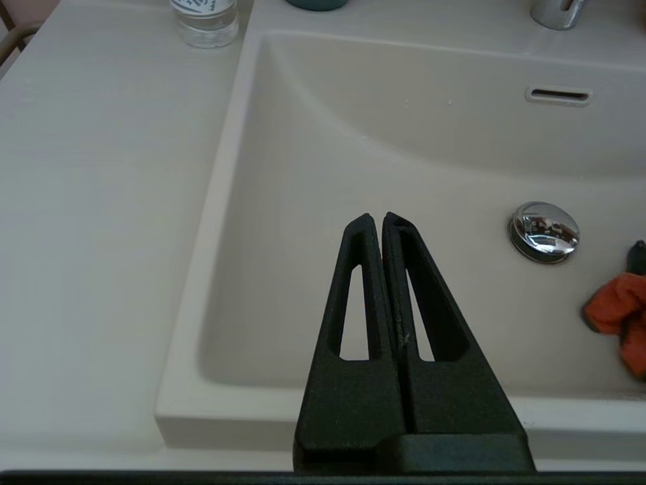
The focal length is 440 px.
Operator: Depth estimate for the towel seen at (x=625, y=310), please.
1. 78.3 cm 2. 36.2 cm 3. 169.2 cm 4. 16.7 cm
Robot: 2
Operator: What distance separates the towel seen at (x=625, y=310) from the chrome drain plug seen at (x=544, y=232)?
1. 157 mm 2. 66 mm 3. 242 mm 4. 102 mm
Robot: 4
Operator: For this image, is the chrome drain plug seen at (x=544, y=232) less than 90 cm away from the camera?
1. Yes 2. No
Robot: 1
